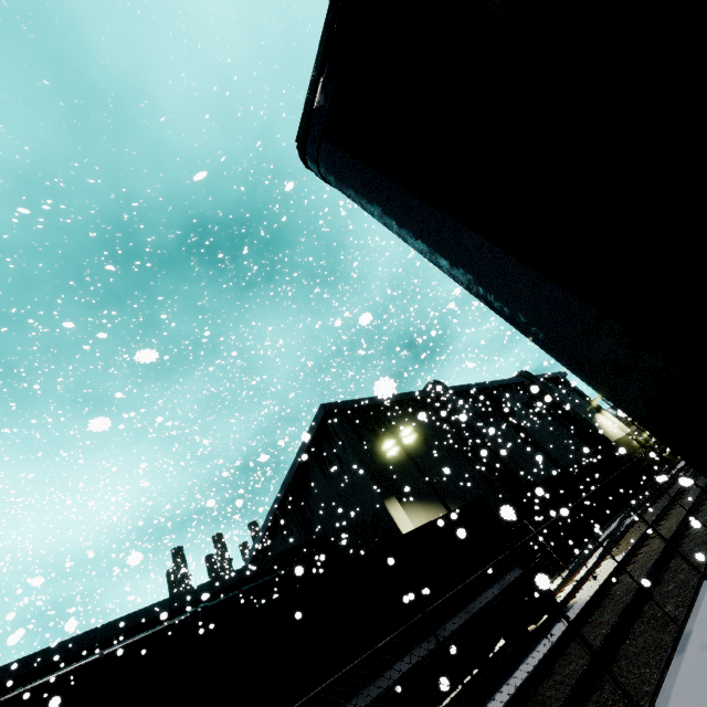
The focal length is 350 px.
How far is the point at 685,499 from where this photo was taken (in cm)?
1429

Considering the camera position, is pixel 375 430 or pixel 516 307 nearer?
pixel 516 307

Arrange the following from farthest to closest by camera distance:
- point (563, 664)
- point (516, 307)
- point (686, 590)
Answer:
point (563, 664) > point (686, 590) > point (516, 307)

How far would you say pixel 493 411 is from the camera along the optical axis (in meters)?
35.8

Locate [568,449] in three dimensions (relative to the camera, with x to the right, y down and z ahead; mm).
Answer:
(21786, 9689, 35844)

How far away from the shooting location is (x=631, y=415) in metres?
0.78

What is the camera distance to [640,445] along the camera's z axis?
43.5 m

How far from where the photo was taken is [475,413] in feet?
112

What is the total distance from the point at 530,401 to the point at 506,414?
25.2 feet

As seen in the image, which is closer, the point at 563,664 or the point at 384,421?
the point at 563,664

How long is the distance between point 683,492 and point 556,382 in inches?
1409

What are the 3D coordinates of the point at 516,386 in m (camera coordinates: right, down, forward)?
(19.50, 3.90, 42.31)

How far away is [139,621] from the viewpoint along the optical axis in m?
19.9

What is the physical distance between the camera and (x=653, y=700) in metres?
4.46

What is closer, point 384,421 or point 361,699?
point 361,699

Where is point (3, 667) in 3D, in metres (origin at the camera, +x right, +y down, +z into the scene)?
(-16.60, 14.92, 16.78)

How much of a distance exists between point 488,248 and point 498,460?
32.5 meters

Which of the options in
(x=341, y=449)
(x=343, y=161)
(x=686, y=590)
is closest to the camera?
(x=343, y=161)

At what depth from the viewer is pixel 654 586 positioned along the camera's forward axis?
298 inches

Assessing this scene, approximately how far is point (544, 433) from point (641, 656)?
34621mm

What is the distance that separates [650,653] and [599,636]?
2.35 m

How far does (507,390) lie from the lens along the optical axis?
4103cm

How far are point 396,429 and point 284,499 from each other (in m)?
11.9
